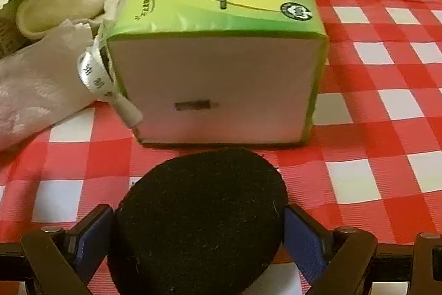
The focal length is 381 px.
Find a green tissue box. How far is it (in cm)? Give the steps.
Location: (219, 12)
Edge pixels: (108, 21), (327, 58)
Size in the image = √((327 − 108)² + (58 − 21)²) = 222 px
Real size ≈ 10.2 cm
Distance = focal length × real size / size in the image = 381 × 10.2 / 222 = 17.5 cm
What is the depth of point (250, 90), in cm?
18.1
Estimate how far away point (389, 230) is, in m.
0.174
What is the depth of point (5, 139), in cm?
21.7
